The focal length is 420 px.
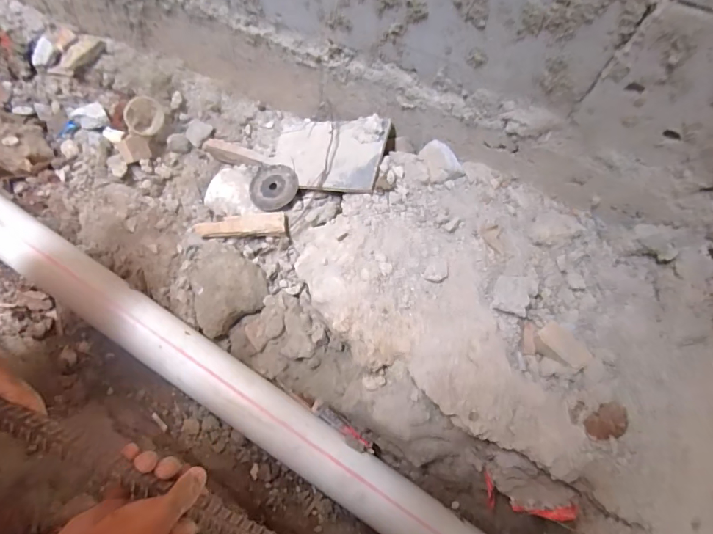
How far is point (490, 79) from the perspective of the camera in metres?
0.576

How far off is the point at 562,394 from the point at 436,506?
0.863ft

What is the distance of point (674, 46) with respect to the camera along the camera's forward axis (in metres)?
0.462

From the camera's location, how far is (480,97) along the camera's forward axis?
1.973ft

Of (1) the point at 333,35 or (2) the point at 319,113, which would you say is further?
(2) the point at 319,113

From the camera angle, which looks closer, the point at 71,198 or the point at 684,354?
the point at 684,354

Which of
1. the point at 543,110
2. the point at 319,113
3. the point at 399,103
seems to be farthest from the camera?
the point at 319,113

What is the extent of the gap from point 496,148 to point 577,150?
104mm

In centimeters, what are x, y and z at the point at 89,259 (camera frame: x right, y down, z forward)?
(-45.9, -1.3, 67.5)

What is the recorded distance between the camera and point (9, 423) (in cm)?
29.9

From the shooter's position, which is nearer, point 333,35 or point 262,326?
point 333,35

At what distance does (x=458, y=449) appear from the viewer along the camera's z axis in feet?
2.014

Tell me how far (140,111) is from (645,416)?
0.950 m

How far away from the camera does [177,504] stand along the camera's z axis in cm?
34.2

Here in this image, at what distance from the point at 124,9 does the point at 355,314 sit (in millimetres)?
699

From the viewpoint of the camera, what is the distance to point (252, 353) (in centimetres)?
69.6

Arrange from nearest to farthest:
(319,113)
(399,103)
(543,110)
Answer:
(543,110) → (399,103) → (319,113)

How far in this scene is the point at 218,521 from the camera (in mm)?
386

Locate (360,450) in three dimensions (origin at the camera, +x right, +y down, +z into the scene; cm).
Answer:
(0.3, 28.4, 65.3)

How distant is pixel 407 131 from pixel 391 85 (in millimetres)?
83

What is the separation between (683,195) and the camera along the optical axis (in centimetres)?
59.2

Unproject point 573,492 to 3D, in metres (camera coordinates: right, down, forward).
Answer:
(0.276, 0.291, 0.575)

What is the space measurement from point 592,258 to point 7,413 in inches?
27.86
